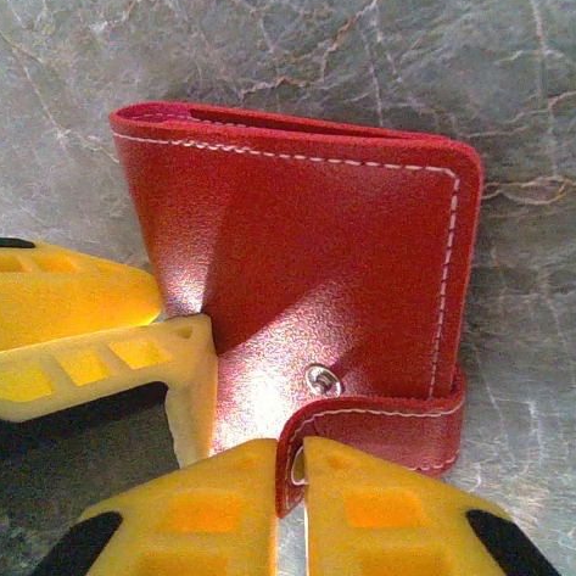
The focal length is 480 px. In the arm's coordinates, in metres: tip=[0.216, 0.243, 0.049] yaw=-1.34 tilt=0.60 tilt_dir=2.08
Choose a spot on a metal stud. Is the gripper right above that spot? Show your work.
Metal stud: at (320, 379)
Where the gripper would land: (316, 425)
Gap right in the picture ≈ -0.004 m
Gap up in the picture ≈ 0.004 m
Picture right, in the arm's axes = (cos(yaw), sin(yaw)) = (cos(-1.34), sin(-1.34)) = (0.229, -0.973)
Picture up, in the arm's axes = (-sin(yaw), cos(yaw)) = (0.973, 0.229)
Move = gap right × picture right + gap up × picture up = -0.004 × (0.229, -0.973) + 0.004 × (0.973, 0.229) = (0.003, 0.005) m
Goal = tip + move = (0.216, 0.243) + (0.003, 0.005) = (0.219, 0.248) m
Length of the move = √(0.003² + 0.005²) = 0.006 m
Lined up (within 0.02 m)? 0.006 < 0.02, so yes
